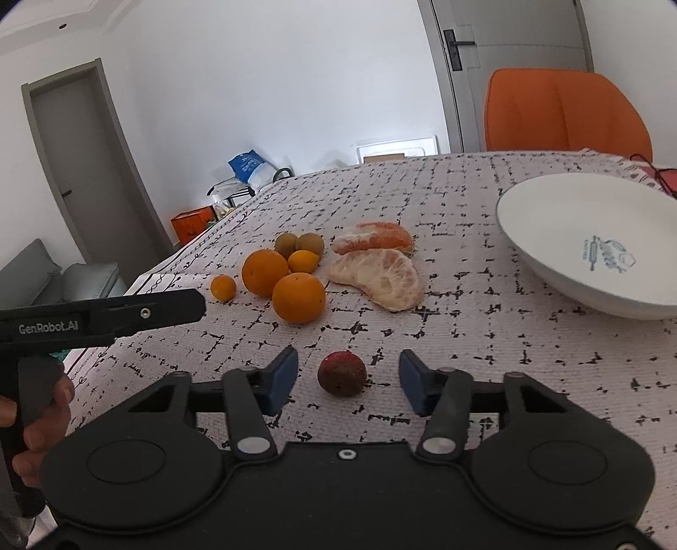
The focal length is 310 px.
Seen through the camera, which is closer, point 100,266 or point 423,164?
point 423,164

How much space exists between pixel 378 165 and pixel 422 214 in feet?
0.859

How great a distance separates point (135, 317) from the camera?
0.430 feet

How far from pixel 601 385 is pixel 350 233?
0.717 ft

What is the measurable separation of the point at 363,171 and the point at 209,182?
6.936 feet

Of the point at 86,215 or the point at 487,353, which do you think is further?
the point at 86,215

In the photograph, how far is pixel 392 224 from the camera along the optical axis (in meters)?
0.257

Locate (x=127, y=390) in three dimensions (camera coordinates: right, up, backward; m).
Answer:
(-0.186, -0.094, -0.208)

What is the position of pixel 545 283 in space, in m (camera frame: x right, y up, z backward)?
(0.141, -0.003, -0.194)

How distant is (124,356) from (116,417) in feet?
0.827

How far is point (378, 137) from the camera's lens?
167.3 centimetres

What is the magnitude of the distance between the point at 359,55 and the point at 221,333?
1.720 metres

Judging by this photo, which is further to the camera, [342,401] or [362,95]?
[362,95]

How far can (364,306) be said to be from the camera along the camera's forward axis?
0.750ft

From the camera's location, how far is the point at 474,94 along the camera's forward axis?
4.397 feet

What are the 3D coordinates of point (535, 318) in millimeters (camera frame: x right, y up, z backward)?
(118, -25, -173)

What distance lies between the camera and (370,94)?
1.531m

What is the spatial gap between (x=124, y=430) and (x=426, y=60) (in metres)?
1.781

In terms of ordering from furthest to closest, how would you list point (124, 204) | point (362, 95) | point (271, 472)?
point (124, 204) → point (362, 95) → point (271, 472)

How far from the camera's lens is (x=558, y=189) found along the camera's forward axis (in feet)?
0.805

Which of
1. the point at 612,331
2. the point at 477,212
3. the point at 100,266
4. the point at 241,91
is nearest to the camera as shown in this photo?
the point at 612,331

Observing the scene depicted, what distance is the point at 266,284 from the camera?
25.8 centimetres

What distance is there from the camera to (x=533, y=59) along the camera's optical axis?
1.096 meters
